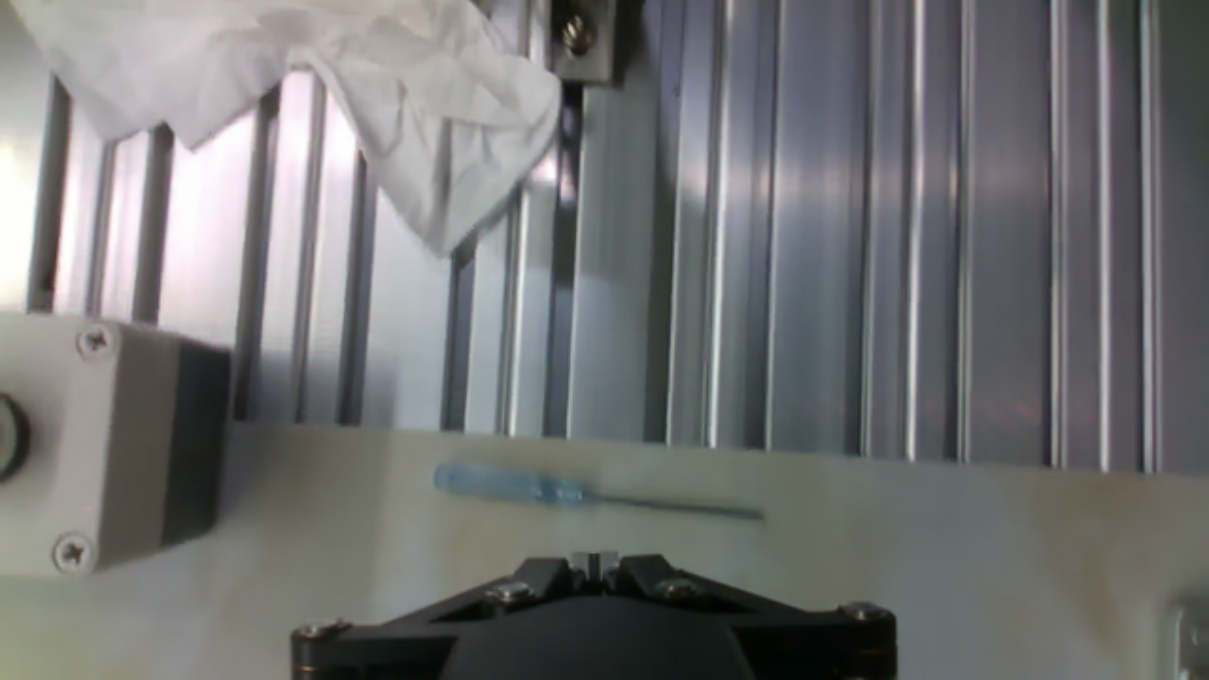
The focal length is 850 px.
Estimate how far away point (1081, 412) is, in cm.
34.6
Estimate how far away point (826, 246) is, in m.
0.346
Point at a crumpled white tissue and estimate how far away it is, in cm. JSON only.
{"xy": [359, 95], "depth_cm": 33.5}
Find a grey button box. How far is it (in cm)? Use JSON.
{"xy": [104, 444], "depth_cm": 24.4}
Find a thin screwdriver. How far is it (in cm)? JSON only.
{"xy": [590, 495], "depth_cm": 33.1}
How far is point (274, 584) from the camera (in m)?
0.322
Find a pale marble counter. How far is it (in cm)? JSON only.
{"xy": [983, 565], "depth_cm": 33.6}
